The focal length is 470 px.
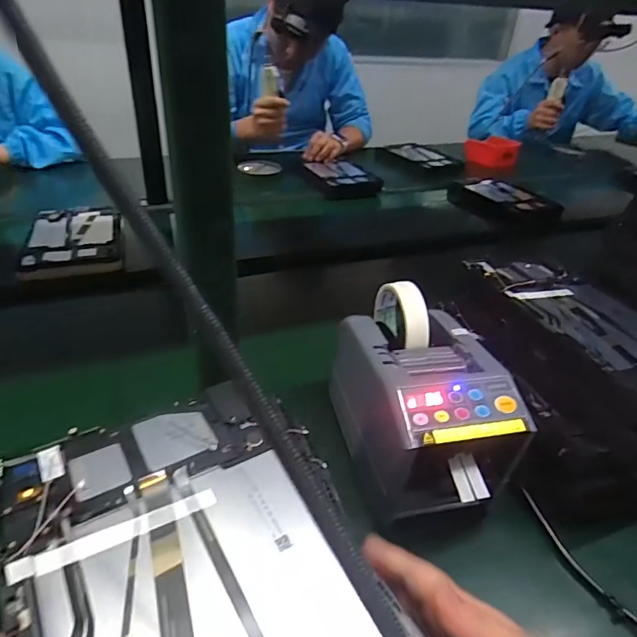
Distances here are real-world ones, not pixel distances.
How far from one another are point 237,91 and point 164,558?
1401 mm

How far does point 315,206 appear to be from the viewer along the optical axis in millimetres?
1467

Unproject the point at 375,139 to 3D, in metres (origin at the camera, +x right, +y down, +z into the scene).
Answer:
(0.260, -0.824, 2.166)

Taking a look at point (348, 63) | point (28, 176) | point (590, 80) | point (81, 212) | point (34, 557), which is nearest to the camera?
point (34, 557)

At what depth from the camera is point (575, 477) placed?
42.9cm

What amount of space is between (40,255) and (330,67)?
1106mm

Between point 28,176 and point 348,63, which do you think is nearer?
point 28,176

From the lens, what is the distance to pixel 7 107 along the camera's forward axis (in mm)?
1201

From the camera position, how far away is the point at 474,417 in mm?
354

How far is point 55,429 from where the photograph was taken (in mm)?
514

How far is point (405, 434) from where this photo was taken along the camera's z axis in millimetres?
340

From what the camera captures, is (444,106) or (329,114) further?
(444,106)

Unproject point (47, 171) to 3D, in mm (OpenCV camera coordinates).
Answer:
(-712, -385, 1239)

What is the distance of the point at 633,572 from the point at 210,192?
48.6 cm

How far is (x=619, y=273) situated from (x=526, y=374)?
238 mm

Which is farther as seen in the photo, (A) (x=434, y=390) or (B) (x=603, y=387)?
(B) (x=603, y=387)

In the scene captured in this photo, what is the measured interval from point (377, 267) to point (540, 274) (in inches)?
37.31

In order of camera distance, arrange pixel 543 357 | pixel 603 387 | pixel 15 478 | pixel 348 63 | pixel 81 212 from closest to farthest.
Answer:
1. pixel 15 478
2. pixel 603 387
3. pixel 543 357
4. pixel 81 212
5. pixel 348 63

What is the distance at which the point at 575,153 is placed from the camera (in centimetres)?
161.0

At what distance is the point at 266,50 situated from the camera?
4.362 ft

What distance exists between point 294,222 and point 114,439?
1.271m

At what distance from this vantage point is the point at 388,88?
2060 millimetres

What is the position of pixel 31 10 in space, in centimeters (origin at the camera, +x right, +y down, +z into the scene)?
(-69.2, -74.3, 113.9)
